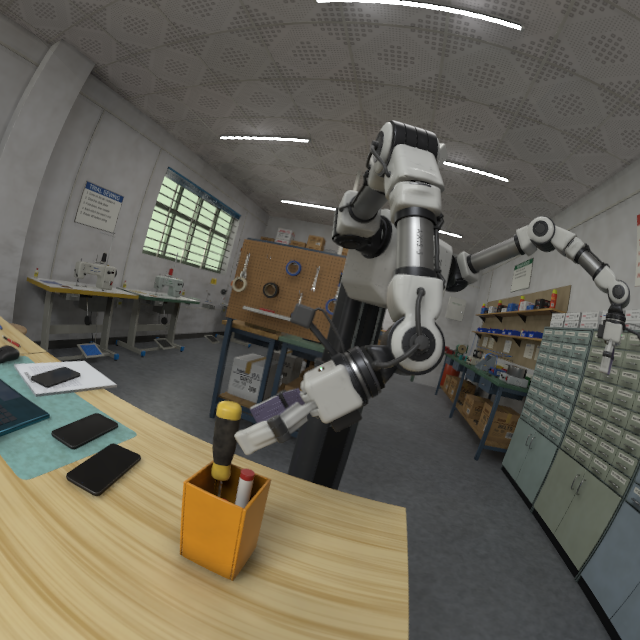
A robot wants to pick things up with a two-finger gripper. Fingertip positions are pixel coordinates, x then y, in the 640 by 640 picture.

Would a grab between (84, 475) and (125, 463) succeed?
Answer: No

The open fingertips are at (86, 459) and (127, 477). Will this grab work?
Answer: Yes

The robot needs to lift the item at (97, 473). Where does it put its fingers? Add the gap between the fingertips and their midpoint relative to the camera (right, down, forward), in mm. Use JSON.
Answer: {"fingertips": [[93, 454], [130, 474]], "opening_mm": 89, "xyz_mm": [-368, 254, 439]}

